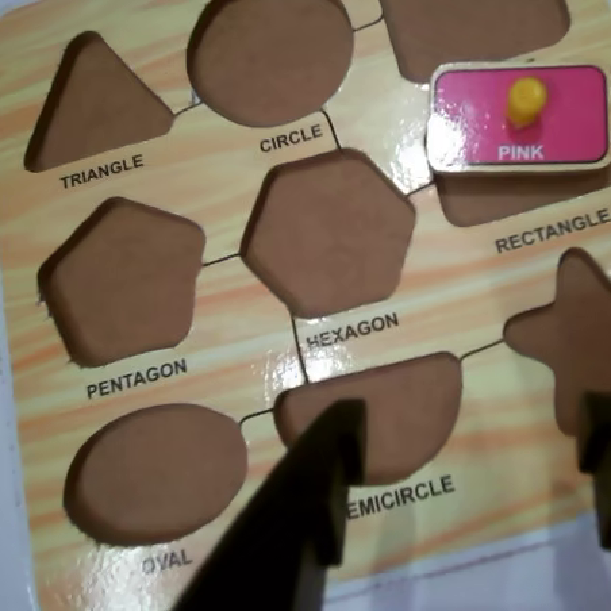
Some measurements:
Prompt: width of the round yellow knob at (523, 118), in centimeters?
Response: Approximately 1.4 centimeters.

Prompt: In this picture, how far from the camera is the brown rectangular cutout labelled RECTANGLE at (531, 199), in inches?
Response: About 17.3 inches.

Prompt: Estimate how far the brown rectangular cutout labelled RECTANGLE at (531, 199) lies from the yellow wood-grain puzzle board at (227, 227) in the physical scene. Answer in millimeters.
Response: That's roughly 120 millimeters.

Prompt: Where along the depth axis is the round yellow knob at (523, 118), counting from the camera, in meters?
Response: It's about 0.432 meters away.

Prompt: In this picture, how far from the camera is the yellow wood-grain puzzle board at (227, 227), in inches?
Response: 18.0 inches from the camera.

